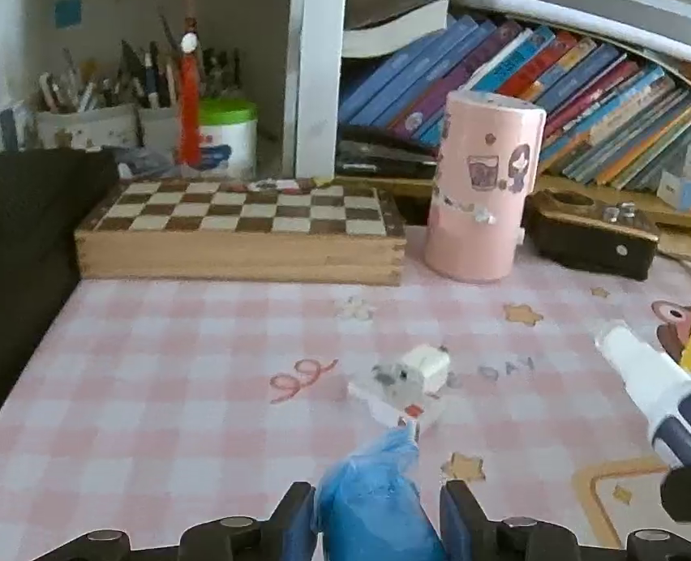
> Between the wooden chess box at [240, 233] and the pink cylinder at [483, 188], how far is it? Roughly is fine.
roughly 0.21 m
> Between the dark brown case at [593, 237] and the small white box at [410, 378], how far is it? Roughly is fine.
roughly 0.31 m
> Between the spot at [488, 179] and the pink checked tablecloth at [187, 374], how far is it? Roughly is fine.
roughly 0.29 m
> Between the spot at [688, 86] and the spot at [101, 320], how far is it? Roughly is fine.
roughly 0.74 m
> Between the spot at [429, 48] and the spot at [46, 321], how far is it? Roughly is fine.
roughly 0.50 m
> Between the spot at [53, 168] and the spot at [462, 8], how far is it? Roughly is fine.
roughly 0.50 m
